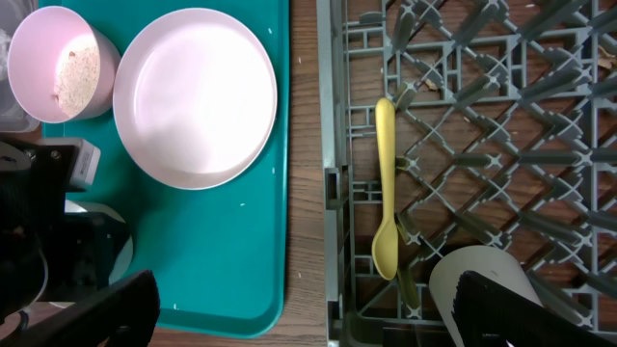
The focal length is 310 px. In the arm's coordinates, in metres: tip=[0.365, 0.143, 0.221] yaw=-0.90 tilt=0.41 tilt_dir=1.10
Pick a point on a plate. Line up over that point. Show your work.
Plate: pixel (196, 86)
Going straight down, the gripper lands at: (338, 211)
Gap right in the picture ≈ -0.163 m
Gap up in the picture ≈ 0.113 m
Picture right, in the arm's axes = (cos(yaw), sin(yaw)) = (cos(-0.90), sin(-0.90)) = (0.622, -0.783)
Picture up, in the arm's axes = (-sin(yaw), cos(yaw)) = (0.783, 0.622)
Move = gap right × picture right + gap up × picture up = -0.163 × (0.622, -0.783) + 0.113 × (0.783, 0.622) = (-0.013, 0.198) m
New position = tip + move = (0.365, 0.143) + (-0.013, 0.198) = (0.352, 0.341) m
Distance to move = √((-0.013)² + 0.198²) = 0.198 m
Lined up already (within 0.02 m)? 0.198 ≥ 0.02, so no
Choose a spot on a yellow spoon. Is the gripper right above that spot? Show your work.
Yellow spoon: pixel (387, 236)
Going straight down, the gripper lands at: (338, 211)
Gap right in the picture ≈ 0.039 m
Gap up in the picture ≈ -0.032 m
Picture right, in the arm's axes = (cos(yaw), sin(yaw)) = (cos(-0.90), sin(-0.90)) = (0.622, -0.783)
Picture up, in the arm's axes = (-sin(yaw), cos(yaw)) = (0.783, 0.622)
Move = gap right × picture right + gap up × picture up = 0.039 × (0.622, -0.783) + (-0.032) × (0.783, 0.622) = (-0.001, -0.050) m
New position = tip + move = (0.365, 0.143) + (-0.001, -0.050) = (0.364, 0.093) m
Distance to move = √((-0.001)² + (-0.050)²) = 0.050 m
Lined up (within 0.02 m)? 0.050 ≥ 0.02, so no
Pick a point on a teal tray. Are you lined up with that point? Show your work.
Teal tray: pixel (208, 232)
Going straight down, the gripper lands at: (338, 211)
Gap right in the picture ≈ -0.152 m
Gap up in the picture ≈ -0.048 m
Picture right, in the arm's axes = (cos(yaw), sin(yaw)) = (cos(-0.90), sin(-0.90)) = (0.622, -0.783)
Picture up, in the arm's axes = (-sin(yaw), cos(yaw)) = (0.783, 0.622)
Move = gap right × picture right + gap up × picture up = -0.152 × (0.622, -0.783) + (-0.048) × (0.783, 0.622) = (-0.132, 0.089) m
New position = tip + move = (0.365, 0.143) + (-0.132, 0.089) = (0.233, 0.232) m
Distance to move = √((-0.132)² + 0.089²) = 0.159 m
Lined up (within 0.02 m)? 0.159 ≥ 0.02, so no
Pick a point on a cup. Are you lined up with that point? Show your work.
Cup: pixel (54, 34)
Going straight down, the gripper lands at: (338, 211)
Gap right in the picture ≈ -0.325 m
Gap up in the picture ≈ 0.173 m
Picture right, in the arm's axes = (cos(yaw), sin(yaw)) = (cos(-0.90), sin(-0.90)) = (0.622, -0.783)
Picture up, in the arm's axes = (-sin(yaw), cos(yaw)) = (0.783, 0.622)
Move = gap right × picture right + gap up × picture up = -0.325 × (0.622, -0.783) + 0.173 × (0.783, 0.622) = (-0.067, 0.362) m
New position = tip + move = (0.365, 0.143) + (-0.067, 0.362) = (0.298, 0.505) m
Distance to move = √((-0.067)² + 0.362²) = 0.368 m
Lined up (within 0.02 m)? 0.368 ≥ 0.02, so no
